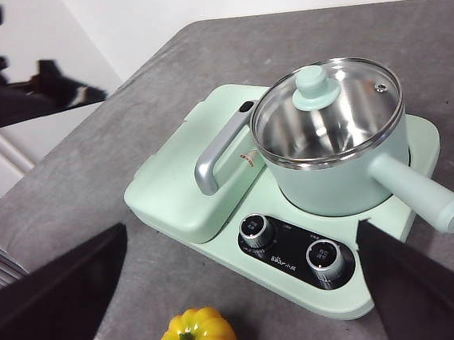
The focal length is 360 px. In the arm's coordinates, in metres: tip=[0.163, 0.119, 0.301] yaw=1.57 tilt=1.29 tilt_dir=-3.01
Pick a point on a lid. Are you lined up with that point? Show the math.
Lid: pixel (333, 108)
Going straight down, the gripper lands: below the picture
Gap right in the picture ≈ 0.044 m
Gap up in the picture ≈ 0.229 m
Picture right, in the arm's axes = (cos(yaw), sin(yaw)) = (cos(1.57), sin(1.57)) = (0.001, 1.000)
Picture up, in the arm's axes = (-sin(yaw), cos(yaw)) = (-1.000, 0.001)
Move = gap right × picture right + gap up × picture up = 0.044 × (0.001, 1.000) + 0.229 × (-1.000, 0.001) = (-0.229, 0.044) m
Target = tip + move = (0.163, 0.119) + (-0.229, 0.044) = (-0.066, 0.163) m
Distance to move = √((-0.229)² + 0.044²) = 0.233 m
Lined up (within 0.02 m)? 0.233 ≥ 0.02, so no
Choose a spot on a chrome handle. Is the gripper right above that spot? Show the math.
Chrome handle: pixel (204, 170)
Going straight down, the gripper lands: below the picture
Gap right in the picture ≈ -0.116 m
Gap up in the picture ≈ 0.233 m
Picture right, in the arm's axes = (cos(yaw), sin(yaw)) = (cos(1.57), sin(1.57)) = (0.001, 1.000)
Picture up, in the arm's axes = (-sin(yaw), cos(yaw)) = (-1.000, 0.001)
Move = gap right × picture right + gap up × picture up = -0.116 × (0.001, 1.000) + 0.233 × (-1.000, 0.001) = (-0.233, -0.116) m
Target = tip + move = (0.163, 0.119) + (-0.233, -0.116) = (-0.070, 0.003) m
Distance to move = √((-0.233)² + (-0.116)²) = 0.260 m
Lined up (within 0.02 m)? 0.260 ≥ 0.02, so no
